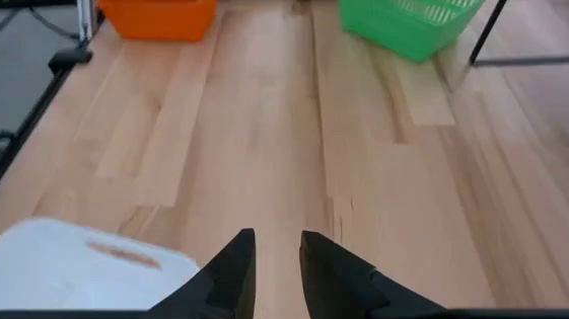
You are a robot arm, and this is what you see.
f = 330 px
<question>Before grasping the green basket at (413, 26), does the gripper need to go left?
A. No B. Yes</question>
<answer>A</answer>
<question>How far does the hand have to reach forward to get level with the green basket?
A. 24.5 inches B. 12.6 inches</question>
<answer>B</answer>
